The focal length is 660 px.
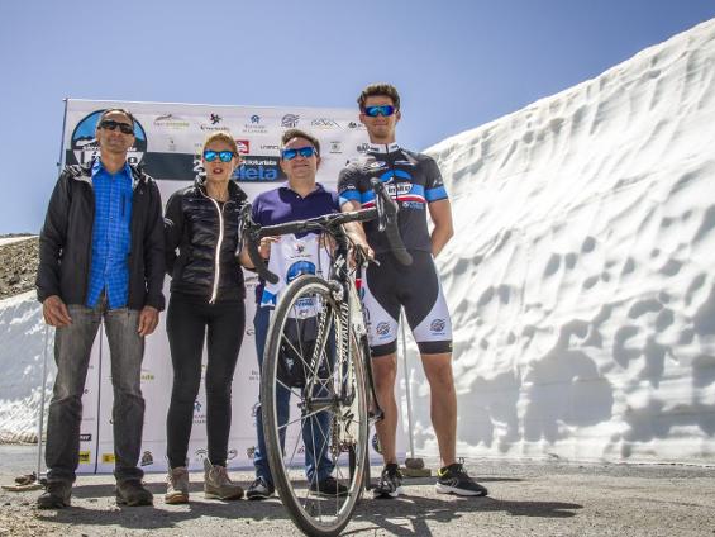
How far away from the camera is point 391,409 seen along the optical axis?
162 inches

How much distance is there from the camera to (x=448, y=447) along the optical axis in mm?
3858

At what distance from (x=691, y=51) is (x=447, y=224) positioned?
6526 millimetres

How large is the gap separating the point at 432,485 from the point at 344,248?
2115 millimetres

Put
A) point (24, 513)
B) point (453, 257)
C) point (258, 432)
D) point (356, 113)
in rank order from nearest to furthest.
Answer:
point (24, 513), point (258, 432), point (356, 113), point (453, 257)

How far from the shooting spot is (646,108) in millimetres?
9057

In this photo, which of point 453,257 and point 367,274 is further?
point 453,257

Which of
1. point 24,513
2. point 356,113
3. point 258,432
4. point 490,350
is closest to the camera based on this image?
point 24,513

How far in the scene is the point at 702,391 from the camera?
19.1 feet

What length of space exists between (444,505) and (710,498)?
1.41 metres

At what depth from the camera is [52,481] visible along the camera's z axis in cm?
349

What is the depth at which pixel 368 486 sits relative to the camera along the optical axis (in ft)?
10.1

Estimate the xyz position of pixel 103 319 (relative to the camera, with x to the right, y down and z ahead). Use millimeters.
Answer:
(-1574, 317, 4077)

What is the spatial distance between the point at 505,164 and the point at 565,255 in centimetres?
325

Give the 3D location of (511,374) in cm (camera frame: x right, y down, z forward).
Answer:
(189, 129, 815)

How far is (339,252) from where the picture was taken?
3065mm

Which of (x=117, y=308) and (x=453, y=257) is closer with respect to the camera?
(x=117, y=308)

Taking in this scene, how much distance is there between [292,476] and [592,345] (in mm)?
3666

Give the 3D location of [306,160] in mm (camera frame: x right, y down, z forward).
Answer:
(-316, -675, 4132)

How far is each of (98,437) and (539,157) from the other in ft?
25.8

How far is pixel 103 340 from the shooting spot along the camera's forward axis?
215 inches

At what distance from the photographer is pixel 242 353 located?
5706mm

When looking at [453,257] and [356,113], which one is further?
[453,257]
